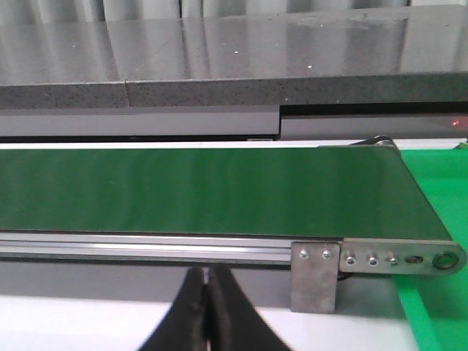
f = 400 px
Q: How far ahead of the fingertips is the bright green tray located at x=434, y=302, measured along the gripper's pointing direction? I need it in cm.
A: 16.2
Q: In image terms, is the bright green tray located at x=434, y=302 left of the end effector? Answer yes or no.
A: no
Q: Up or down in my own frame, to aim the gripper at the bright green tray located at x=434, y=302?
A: down
